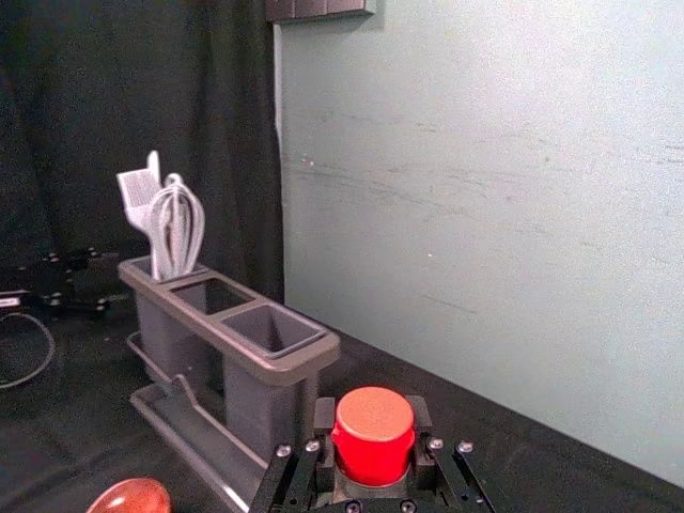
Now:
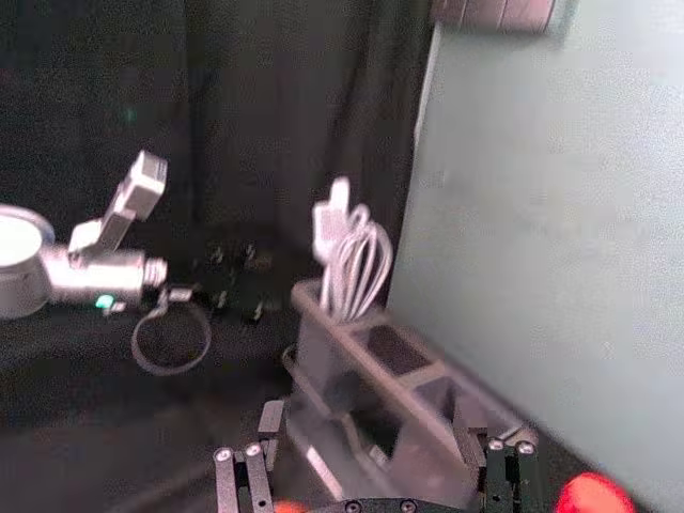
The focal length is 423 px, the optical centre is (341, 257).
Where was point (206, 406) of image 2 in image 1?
[55, 416]
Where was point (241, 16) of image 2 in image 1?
[63, 24]
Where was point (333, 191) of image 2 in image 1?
[146, 161]
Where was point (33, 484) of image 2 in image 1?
out of view
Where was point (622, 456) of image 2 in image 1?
[508, 386]
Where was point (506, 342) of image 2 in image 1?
[395, 309]
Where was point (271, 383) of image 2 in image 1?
[134, 379]
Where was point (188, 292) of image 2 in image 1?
[14, 297]
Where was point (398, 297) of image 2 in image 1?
[294, 292]
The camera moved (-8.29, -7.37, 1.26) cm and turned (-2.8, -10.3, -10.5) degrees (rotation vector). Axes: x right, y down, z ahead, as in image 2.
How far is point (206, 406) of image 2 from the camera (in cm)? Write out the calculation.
Same point in image 1: (55, 416)
Lens distortion: small
With the camera's turn undone = (55, 416) rotated by (2.8, 10.3, 10.5) degrees = (138, 337)
Shift in y = 337 − 406 = -69 px
Pixels from centre = 337 − 257 = 80 px
Depth = (focal length × move down − pixels from centre × move ahead) ÷ shift = (423 × (-7.37) − 80 × 1.26) ÷ (-69) = (-3117.51 − 100.8) ÷ (-69) = -3218.31 ÷ (-69) = 46.6 cm
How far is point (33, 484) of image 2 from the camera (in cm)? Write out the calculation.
Same point in image 1: out of view, so can't triangulate
Estimated depth ≈ 35.5 cm
